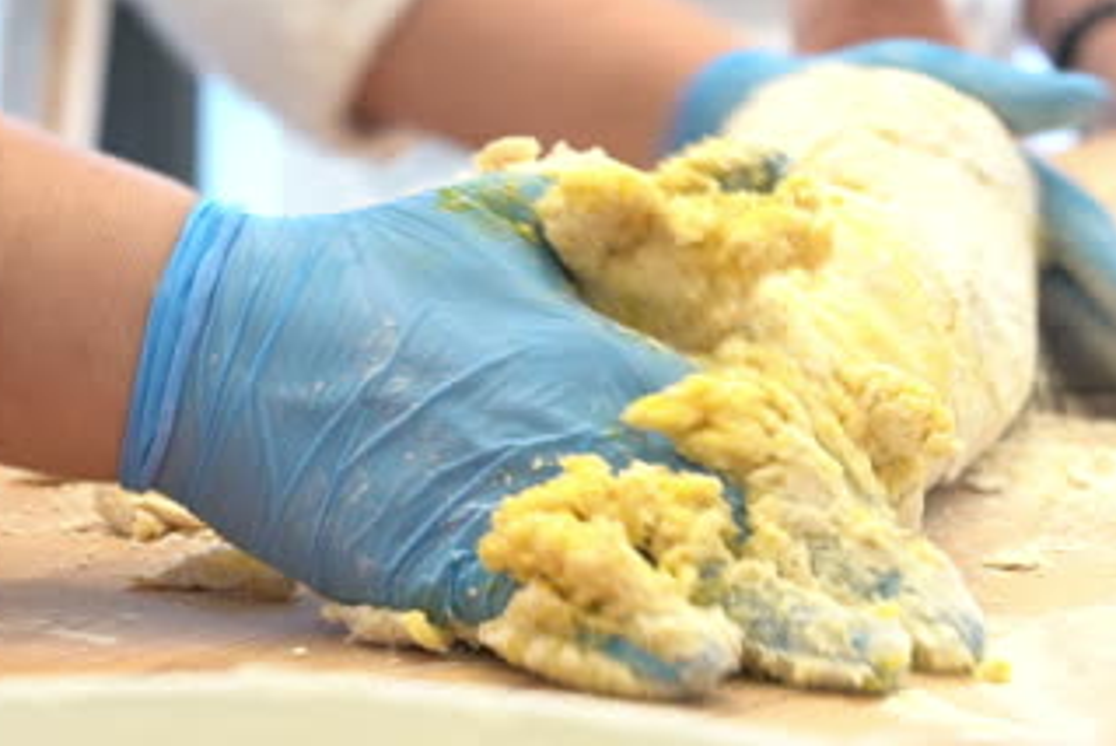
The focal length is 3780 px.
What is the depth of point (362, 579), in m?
0.787
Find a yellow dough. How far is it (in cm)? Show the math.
Pixel: (785, 387)
Endpoints: (659, 695), (911, 78)
Apparent size = sqrt((911 - 659)**2 + (695 - 78)**2) = 666 px
Actual size ~ 14.4 cm
Distance from the camera = focal length * actual size / apparent size = 3780 * 14.4 / 666 = 81.7 cm
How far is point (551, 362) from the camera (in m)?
0.794
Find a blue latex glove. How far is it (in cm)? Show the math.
Pixel: (449, 425)
Endpoints: (155, 299), (974, 649)
Apparent size = sqrt((974 - 155)**2 + (649 - 299)**2) = 891 px
Actual size ~ 18.7 cm
Distance from the camera = focal length * actual size / apparent size = 3780 * 18.7 / 891 = 79.3 cm
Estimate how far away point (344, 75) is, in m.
1.183
